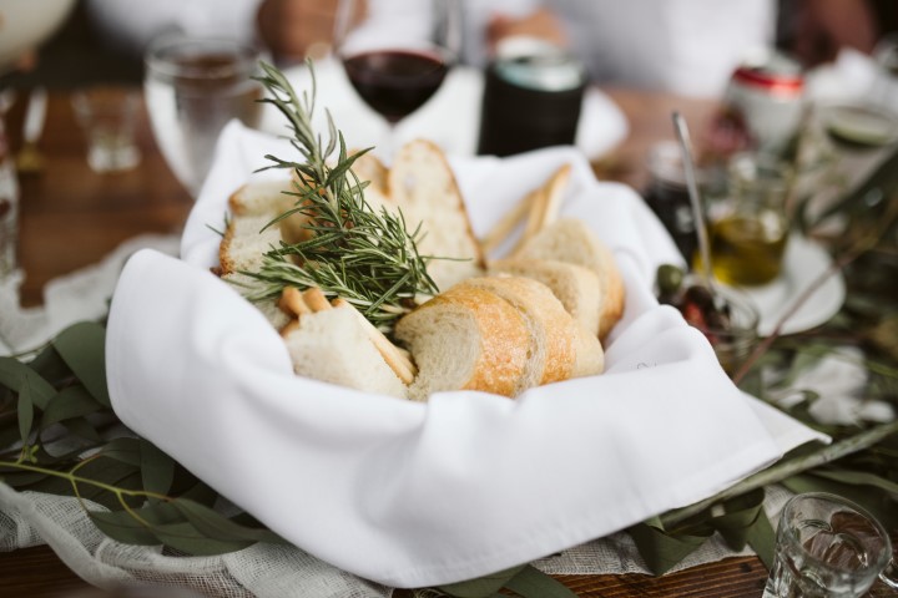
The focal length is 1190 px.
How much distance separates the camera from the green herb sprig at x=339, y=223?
Depth: 64.7 cm.

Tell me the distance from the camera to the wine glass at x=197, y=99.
84.8 cm, roughly.

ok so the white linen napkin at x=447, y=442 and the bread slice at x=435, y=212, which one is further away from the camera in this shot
The bread slice is more distant.

